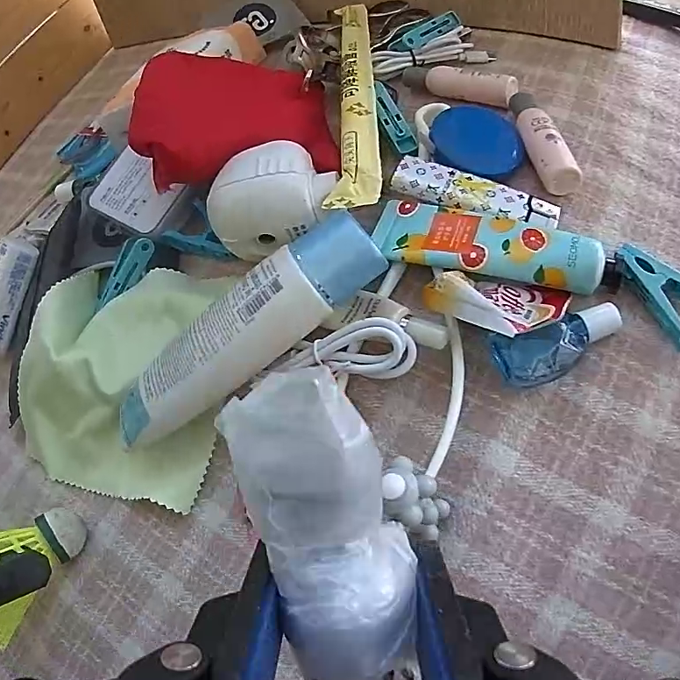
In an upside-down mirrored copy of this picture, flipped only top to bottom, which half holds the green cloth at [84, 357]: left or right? left
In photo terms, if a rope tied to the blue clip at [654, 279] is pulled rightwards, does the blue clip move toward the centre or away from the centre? away from the centre
